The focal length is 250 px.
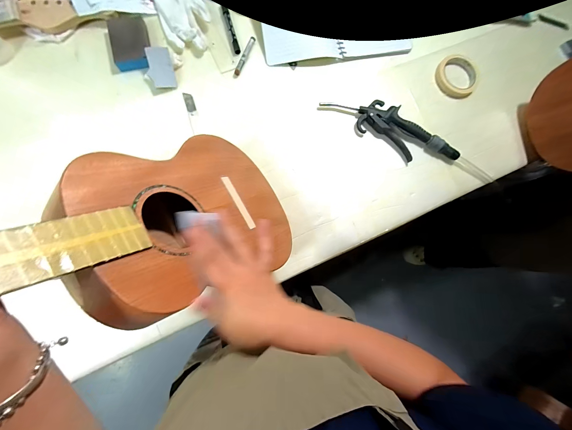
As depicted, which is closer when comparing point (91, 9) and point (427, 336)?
point (91, 9)

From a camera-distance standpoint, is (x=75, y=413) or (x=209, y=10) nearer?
(x=75, y=413)

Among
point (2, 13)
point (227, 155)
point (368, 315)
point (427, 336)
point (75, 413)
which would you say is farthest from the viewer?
point (368, 315)

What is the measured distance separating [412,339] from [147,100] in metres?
1.362

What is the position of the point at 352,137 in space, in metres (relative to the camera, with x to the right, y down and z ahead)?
(0.145, -0.169, 0.541)

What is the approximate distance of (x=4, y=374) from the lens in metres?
0.157

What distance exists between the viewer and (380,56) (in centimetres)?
57.2

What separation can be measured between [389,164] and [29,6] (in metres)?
0.779

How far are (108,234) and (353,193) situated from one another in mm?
438

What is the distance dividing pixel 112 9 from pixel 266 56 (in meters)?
0.315

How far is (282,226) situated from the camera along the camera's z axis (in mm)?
426

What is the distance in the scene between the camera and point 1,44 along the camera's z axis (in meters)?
0.471

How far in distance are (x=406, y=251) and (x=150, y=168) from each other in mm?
1233

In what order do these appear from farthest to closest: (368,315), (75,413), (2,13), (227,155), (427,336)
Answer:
(368,315)
(427,336)
(2,13)
(227,155)
(75,413)

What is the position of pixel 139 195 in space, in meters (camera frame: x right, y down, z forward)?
(-0.150, -0.020, 0.254)

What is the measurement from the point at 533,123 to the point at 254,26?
2.159ft

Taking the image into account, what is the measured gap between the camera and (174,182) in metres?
0.297

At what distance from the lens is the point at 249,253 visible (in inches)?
11.37

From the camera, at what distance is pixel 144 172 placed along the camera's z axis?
0.891 ft

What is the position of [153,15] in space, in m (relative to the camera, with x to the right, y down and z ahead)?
(-0.281, -0.422, 0.527)

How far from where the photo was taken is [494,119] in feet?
1.904

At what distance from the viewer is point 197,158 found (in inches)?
13.59

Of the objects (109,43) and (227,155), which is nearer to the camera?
(227,155)
